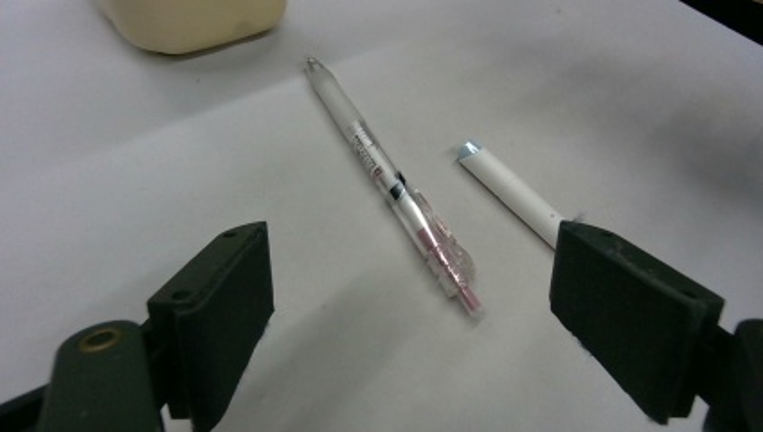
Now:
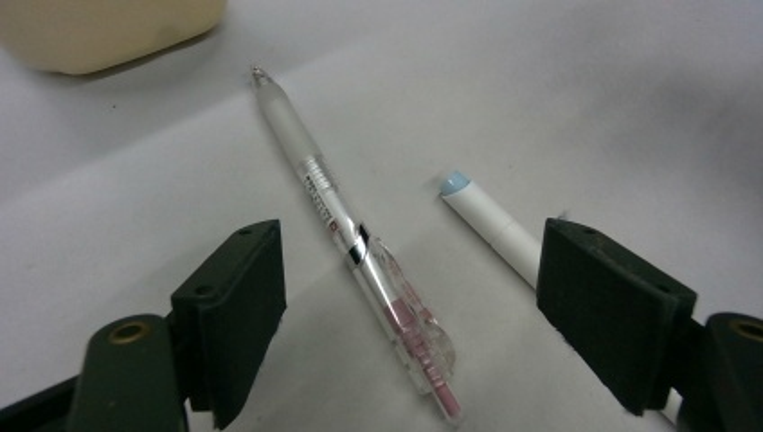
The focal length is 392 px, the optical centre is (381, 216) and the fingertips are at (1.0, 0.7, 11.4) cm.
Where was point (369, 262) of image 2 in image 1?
[407, 197]
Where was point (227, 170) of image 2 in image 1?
[289, 131]
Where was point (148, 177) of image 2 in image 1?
[226, 133]
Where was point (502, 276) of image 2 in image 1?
[508, 220]
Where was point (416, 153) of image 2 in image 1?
[437, 129]
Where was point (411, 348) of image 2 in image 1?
[441, 258]
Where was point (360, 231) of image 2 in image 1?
[399, 176]
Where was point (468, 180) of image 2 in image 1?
[480, 146]
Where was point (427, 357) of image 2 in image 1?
[454, 265]
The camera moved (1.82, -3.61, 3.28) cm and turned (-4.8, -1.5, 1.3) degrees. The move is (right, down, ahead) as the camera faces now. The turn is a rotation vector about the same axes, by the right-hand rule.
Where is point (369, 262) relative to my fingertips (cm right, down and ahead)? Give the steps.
In image 1: (407, 197)
Lens distortion: small
Without the rotation = (407, 197) rotated by (4.8, 1.5, -1.3) degrees = (417, 163)
Shift in y = 163 - 262 = -99 px
Pixels from centre = 163 - 216 = -53 px
Depth = (focal length · move down - pixels from centre · move ahead) / shift = (392 · (-3.61) - (-53) · 3.28) / (-99) = (-1415.12 - (-173.84)) / (-99) = -1241.28 / (-99) = 12.5 cm
Right of the camera = (x - centre x) · depth / focal length = (369 - 381) · 12.5 / 392 = -0.4 cm
Down from the camera = (y - centre y) · depth / focal length = (262 - 216) · 12.5 / 392 = 1.5 cm
Offset = (right, down, depth) - fingertips = (-0.4, 1.5, 12.5) - (1.0, 0.7, 11.4) = (-1.4, 0.8, 1.1) cm
Would the fingertips close on that exact spot? maybe
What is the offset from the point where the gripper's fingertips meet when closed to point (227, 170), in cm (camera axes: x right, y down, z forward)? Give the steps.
In image 1: (289, 131)
Lens distortion: small
Without the rotation = (289, 131) rotated by (4.8, 1.5, -1.3) degrees = (296, 99)
Shift in y = 99 - 170 = -71 px
Pixels from centre = 99 - 216 = -117 px
Depth = (focal length · move down - pixels from centre · move ahead) / shift = (392 · (-3.61) - (-117) · 3.28) / (-71) = (-1415.12 - (-383.76)) / (-71) = -1031.36 / (-71) = 14.5 cm
Right of the camera = (x - centre x) · depth / focal length = (227 - 381) · 14.5 / 392 = -5.7 cm
Down from the camera = (y - centre y) · depth / focal length = (170 - 216) · 14.5 / 392 = -1.7 cm
Offset = (right, down, depth) - fingertips = (-5.7, -1.7, 14.5) - (1.0, 0.7, 11.4) = (-6.7, -2.4, 3.1) cm
Would the fingertips close on that exact spot? no
